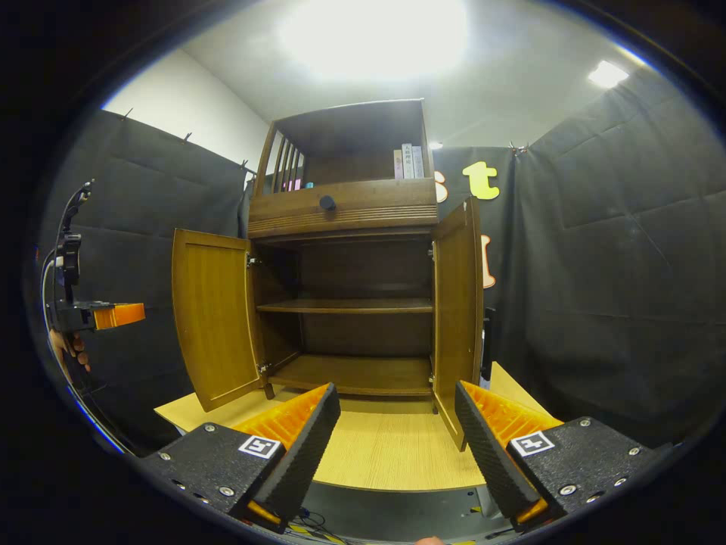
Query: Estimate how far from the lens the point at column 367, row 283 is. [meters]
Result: 0.900 m
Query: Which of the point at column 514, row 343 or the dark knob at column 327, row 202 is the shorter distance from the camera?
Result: the dark knob at column 327, row 202
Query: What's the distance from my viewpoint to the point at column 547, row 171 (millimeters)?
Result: 829 mm
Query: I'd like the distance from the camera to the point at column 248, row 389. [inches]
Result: 22.6 in
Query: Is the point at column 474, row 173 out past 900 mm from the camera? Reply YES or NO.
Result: YES
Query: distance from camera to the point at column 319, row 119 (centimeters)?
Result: 78.6 cm
